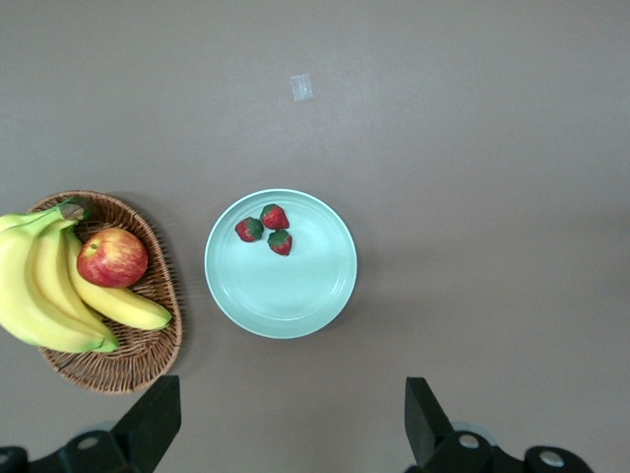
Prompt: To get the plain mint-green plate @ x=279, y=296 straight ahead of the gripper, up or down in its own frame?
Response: Down.

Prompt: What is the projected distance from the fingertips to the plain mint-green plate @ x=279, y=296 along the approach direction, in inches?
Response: Roughly 13.9 inches.

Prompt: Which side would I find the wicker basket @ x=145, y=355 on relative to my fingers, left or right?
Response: Left.

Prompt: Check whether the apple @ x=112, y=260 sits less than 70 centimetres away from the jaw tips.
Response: Yes.

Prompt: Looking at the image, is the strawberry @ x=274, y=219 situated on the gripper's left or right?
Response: Left.

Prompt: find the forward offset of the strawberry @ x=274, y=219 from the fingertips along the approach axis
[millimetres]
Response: Roughly 321 millimetres.

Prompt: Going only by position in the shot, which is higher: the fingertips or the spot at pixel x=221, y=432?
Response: The fingertips.

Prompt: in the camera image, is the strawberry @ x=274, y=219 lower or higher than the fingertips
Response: Higher.

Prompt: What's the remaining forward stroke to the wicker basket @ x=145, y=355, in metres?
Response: Roughly 0.357 metres.

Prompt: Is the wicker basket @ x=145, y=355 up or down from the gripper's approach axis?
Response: Down.

